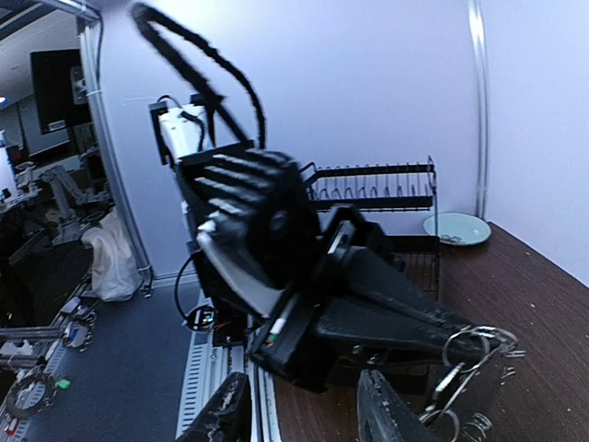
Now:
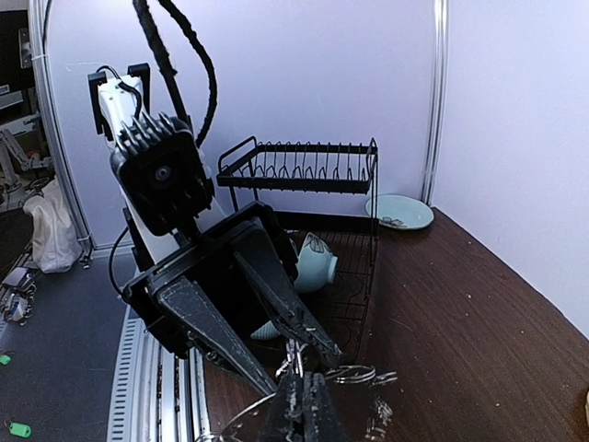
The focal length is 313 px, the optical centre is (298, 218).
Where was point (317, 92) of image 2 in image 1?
[369, 116]
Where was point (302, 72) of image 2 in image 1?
[353, 97]
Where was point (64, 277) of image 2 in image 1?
[125, 306]
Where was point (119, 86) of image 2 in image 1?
[181, 115]
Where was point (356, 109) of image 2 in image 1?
[407, 130]
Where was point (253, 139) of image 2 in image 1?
[312, 165]
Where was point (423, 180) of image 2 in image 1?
[477, 196]
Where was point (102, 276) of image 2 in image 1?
[165, 304]
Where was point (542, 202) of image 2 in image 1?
out of view
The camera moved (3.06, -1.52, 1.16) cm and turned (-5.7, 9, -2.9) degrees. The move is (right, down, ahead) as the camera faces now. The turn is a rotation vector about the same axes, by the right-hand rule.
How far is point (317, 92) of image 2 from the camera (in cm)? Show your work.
In image 1: (369, 116)
Lens distortion: too large to triangulate
Depth by eye ~ 72.8 cm
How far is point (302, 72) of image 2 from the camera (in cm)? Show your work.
In image 1: (353, 97)
Lens distortion: too large to triangulate
Depth by eye ~ 69.5 cm
